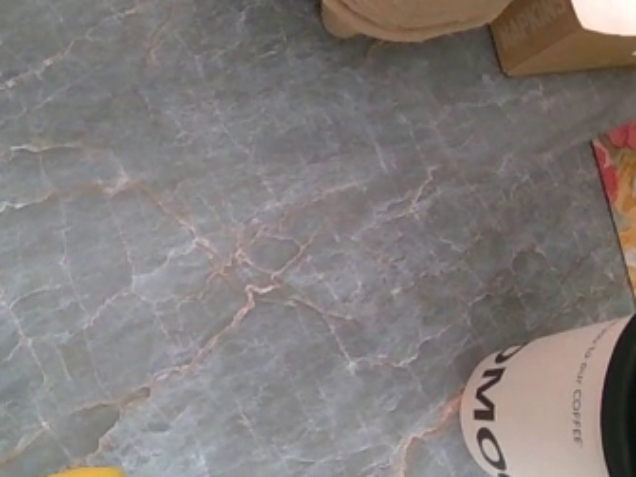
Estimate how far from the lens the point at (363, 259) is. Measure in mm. Estimated at 330 millimetres.
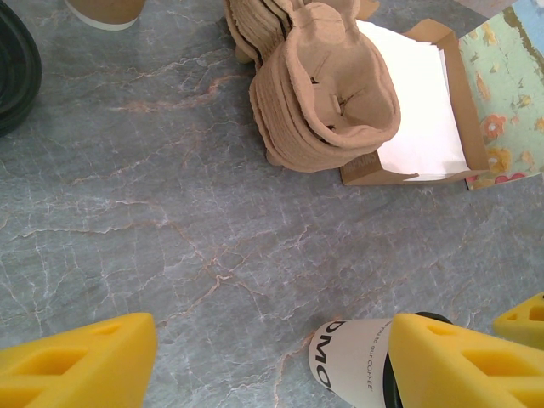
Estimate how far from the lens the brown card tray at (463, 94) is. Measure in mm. Estimated at 457 millimetres.
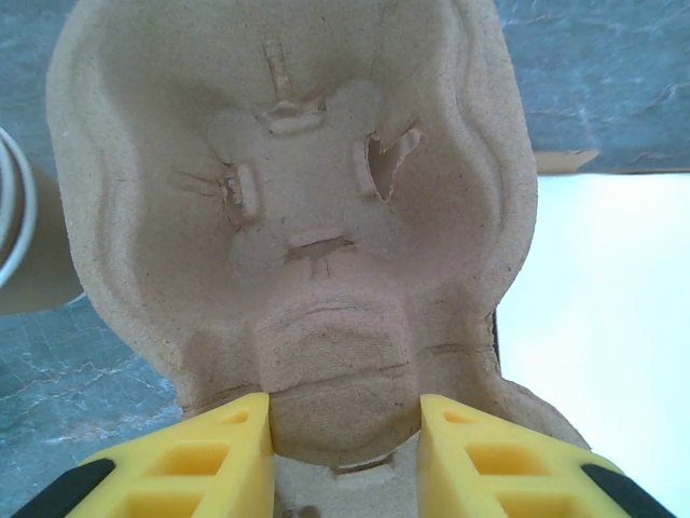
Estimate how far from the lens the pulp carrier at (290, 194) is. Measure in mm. Estimated at 132 millimetres.
